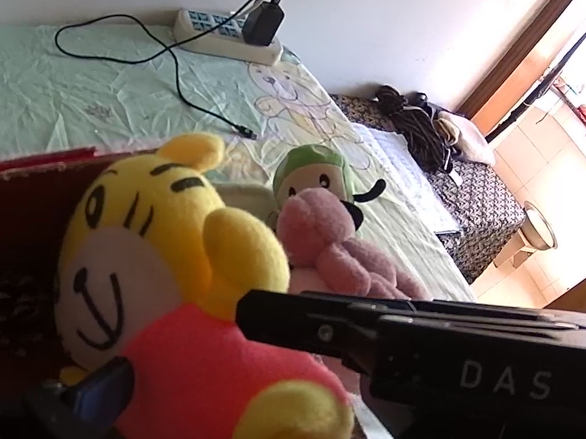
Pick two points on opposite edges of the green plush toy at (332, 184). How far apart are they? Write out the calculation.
Real span ≈ 9.8 cm
Opposite edges: (277, 169), (376, 197)
Span in the image = √((376 − 277)² + (197 − 169)²) = 103 px
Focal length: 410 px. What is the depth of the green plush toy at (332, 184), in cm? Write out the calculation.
Depth = focal length × real span / span in the image = 410 × 9.8 / 103 = 39.0 cm
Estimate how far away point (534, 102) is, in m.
1.333
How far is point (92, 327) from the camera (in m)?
0.165
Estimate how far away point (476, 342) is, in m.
0.071
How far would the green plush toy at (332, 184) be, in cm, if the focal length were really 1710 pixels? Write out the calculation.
Depth = focal length × real span / span in the image = 1710 × 9.8 / 103 = 162.7 cm
